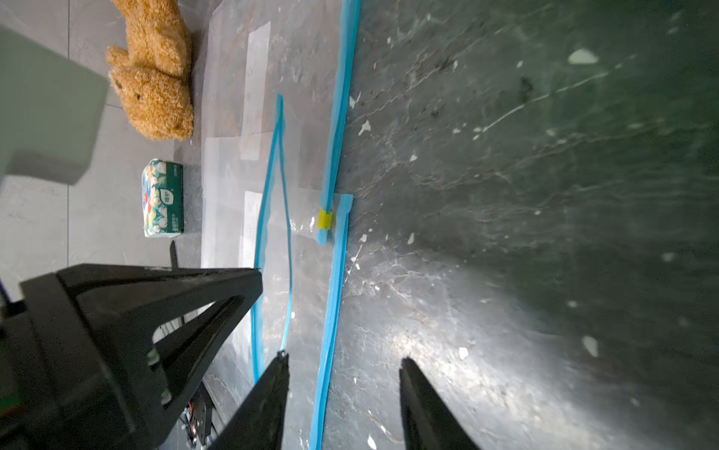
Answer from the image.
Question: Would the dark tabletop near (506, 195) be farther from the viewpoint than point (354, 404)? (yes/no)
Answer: no

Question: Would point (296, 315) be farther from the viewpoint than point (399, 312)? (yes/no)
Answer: yes

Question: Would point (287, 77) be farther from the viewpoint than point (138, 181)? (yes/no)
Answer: no

